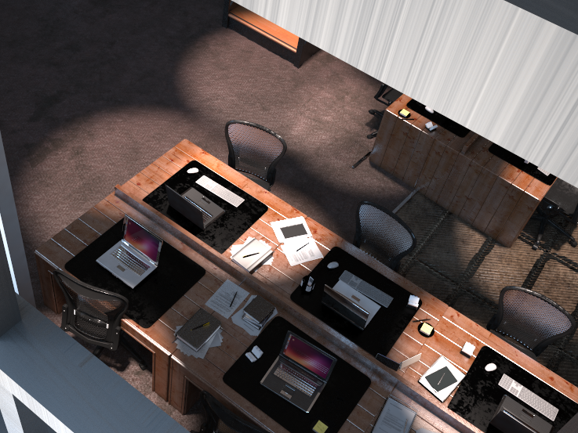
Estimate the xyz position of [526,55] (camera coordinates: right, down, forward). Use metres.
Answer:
(0.09, -0.06, 0.26)

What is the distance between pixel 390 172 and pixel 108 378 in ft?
21.7

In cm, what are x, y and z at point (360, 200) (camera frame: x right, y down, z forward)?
(74, -17, 717)

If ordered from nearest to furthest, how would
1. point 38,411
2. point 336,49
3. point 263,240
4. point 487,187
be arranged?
point 336,49
point 38,411
point 263,240
point 487,187

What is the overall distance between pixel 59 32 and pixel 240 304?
4740 millimetres

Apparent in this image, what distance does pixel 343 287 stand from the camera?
5439 mm

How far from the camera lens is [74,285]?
482cm

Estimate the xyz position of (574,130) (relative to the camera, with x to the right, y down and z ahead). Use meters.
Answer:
(0.11, -0.03, 0.27)

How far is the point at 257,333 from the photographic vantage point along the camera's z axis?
16.8ft

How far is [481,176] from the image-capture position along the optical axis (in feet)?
22.2

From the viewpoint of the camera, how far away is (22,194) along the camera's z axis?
654cm

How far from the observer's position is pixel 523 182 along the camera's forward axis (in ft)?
21.7

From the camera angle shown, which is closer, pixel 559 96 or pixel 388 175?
pixel 559 96

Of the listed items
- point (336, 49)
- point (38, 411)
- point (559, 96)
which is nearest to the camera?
point (559, 96)

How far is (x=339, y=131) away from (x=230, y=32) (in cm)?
212

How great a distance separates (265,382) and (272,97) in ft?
13.3

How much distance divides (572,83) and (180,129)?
735 cm

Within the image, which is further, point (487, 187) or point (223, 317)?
point (487, 187)

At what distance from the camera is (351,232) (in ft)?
22.5

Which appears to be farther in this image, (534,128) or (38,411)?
(38,411)

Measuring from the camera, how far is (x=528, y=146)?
0.94ft

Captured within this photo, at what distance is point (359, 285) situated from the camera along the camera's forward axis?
5507 millimetres

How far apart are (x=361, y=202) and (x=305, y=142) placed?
2.03 meters
